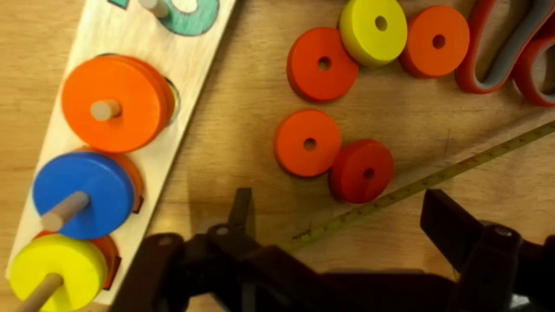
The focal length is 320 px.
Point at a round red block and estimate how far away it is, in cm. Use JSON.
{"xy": [358, 186], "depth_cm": 17.1}
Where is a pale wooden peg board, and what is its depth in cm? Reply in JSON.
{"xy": [162, 147], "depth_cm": 14.7}
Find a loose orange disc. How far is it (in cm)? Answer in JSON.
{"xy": [433, 58], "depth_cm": 16.8}
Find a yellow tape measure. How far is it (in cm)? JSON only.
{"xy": [463, 164], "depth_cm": 18.4}
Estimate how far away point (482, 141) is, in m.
0.194
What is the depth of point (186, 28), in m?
0.135
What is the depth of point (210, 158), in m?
0.172
